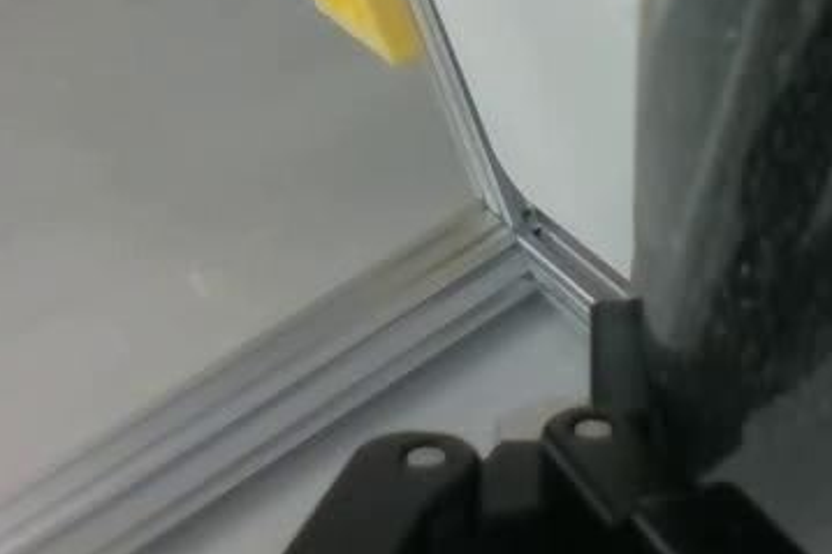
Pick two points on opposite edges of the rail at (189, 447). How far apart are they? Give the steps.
True size ≈ 7.2 cm
Edge pixels: (161, 400), (220, 497)
Size in the image = √((220 - 161)² + (497 - 400)²) = 114 px
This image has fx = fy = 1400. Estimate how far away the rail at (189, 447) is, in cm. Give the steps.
Distance from the camera = focal length · true size / size in the image = 1400 · 7.2 / 114 = 88.4 cm
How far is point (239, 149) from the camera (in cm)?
119.9
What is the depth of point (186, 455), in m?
0.869
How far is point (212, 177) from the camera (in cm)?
117.8
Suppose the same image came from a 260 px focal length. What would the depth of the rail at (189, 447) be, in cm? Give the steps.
Distance from the camera = focal length · true size / size in the image = 260 · 7.2 / 114 = 16.4 cm
